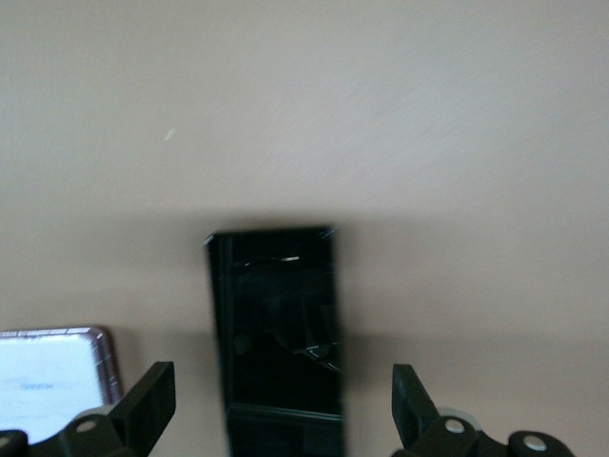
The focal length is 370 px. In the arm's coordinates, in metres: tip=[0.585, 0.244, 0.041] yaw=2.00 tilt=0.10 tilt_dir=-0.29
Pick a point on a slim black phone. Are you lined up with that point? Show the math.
Slim black phone: pixel (276, 333)
Going straight down, the gripper lands at: (292, 338)
Gap right in the image ≈ -0.009 m
Gap up in the image ≈ 0.003 m
Image right, in the arm's axes = (cos(yaw), sin(yaw)) = (cos(2.00), sin(2.00)) = (-0.416, 0.909)
Image up, in the arm's axes = (-sin(yaw), cos(yaw)) = (-0.909, -0.416)
Move = gap right × image right + gap up × image up = -0.009 × (-0.416, 0.909) + 0.003 × (-0.909, -0.416) = (0.001, -0.009) m
Target = tip + move = (0.585, 0.244) + (0.001, -0.009) = (0.586, 0.235) m
Length of the move = √(0.001² + (-0.009)²) = 0.009 m
Lined up (within 0.02 m)? 0.009 < 0.02, so yes
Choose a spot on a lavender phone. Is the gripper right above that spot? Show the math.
Lavender phone: pixel (53, 367)
Going straight down, the gripper lands at: (292, 338)
Gap right in the image ≈ -0.143 m
Gap up in the image ≈ -0.024 m
Image right, in the arm's axes = (cos(yaw), sin(yaw)) = (cos(2.00), sin(2.00)) = (-0.416, 0.909)
Image up, in the arm's axes = (-sin(yaw), cos(yaw)) = (-0.909, -0.416)
Move = gap right × image right + gap up × image up = -0.143 × (-0.416, 0.909) + (-0.024) × (-0.909, -0.416) = (0.081, -0.120) m
Target = tip + move = (0.585, 0.244) + (0.081, -0.120) = (0.666, 0.124) m
Length of the move = √(0.081² + (-0.120)²) = 0.145 m
Lined up (within 0.02 m)? 0.145 ≥ 0.02, so no
